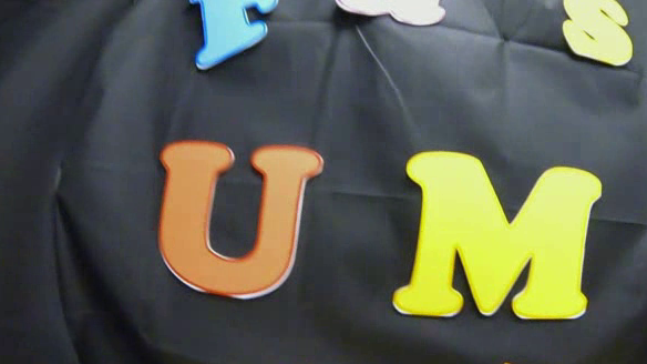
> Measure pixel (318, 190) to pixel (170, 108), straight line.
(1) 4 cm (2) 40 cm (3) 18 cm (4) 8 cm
(2) 40 cm
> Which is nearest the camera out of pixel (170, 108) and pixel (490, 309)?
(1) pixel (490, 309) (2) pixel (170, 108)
(1) pixel (490, 309)
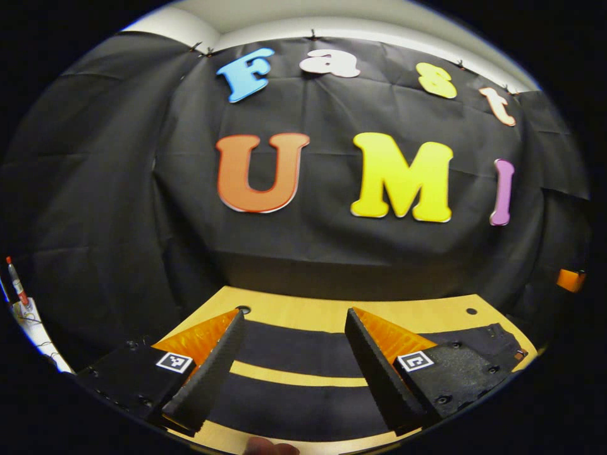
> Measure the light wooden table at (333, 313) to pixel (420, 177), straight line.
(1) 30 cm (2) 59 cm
(2) 59 cm
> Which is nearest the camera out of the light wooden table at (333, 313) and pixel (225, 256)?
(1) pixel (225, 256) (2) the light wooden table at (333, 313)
(2) the light wooden table at (333, 313)
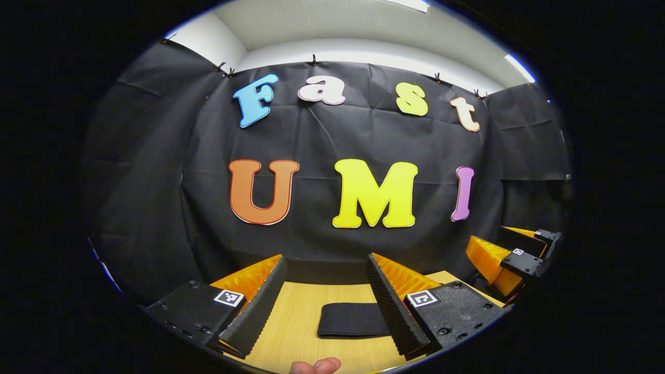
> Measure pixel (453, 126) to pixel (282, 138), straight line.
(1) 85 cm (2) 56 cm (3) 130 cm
(1) 85 cm
